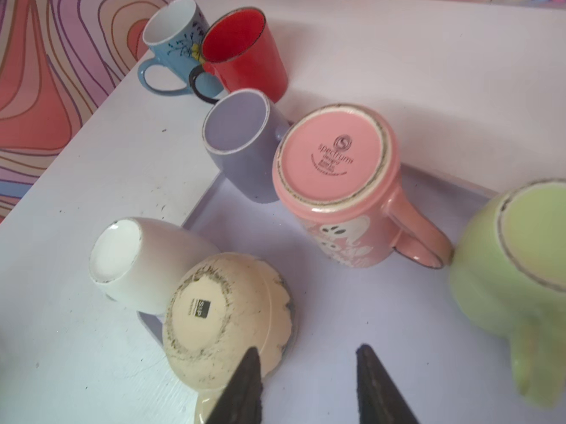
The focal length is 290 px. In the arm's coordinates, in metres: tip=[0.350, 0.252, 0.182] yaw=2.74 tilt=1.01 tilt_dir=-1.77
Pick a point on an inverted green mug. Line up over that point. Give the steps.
Inverted green mug: pixel (549, 253)
Where the gripper would land: (363, 365)
Offset right in the picture: about 0.108 m
Offset up in the picture: about 0.043 m
Picture right, in the arm's axes = (cos(yaw), sin(yaw)) = (cos(2.74), sin(2.74)) = (-0.920, 0.391)
Picture up, in the arm's axes = (-sin(yaw), cos(yaw)) = (-0.391, -0.920)
Move = offset right * picture right + offset up * picture up = 0.108 * (-0.920, 0.391) + 0.043 * (-0.391, -0.920) = (-0.116, 0.003) m
New position = tip + move = (0.350, 0.252) + (-0.116, 0.003) = (0.234, 0.255) m
Distance to move = sqrt((-0.116)^2 + 0.003^2) = 0.116 m
Lined up before the move (within 0.02 m)? 0.116 >= 0.02, so no
